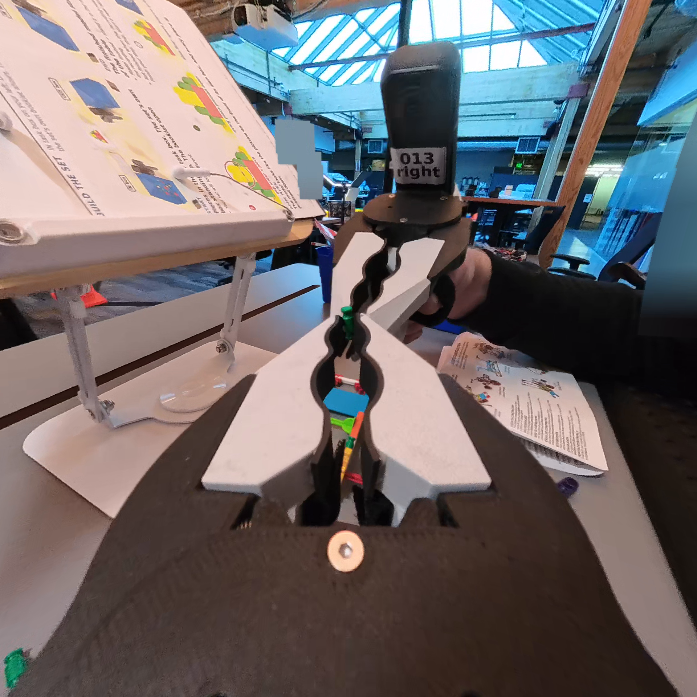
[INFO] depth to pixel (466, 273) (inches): 10.3
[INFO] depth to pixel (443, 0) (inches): 179.1
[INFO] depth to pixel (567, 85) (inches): 195.6
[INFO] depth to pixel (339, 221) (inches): 119.6
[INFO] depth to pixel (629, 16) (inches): 95.8
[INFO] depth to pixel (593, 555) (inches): 2.1
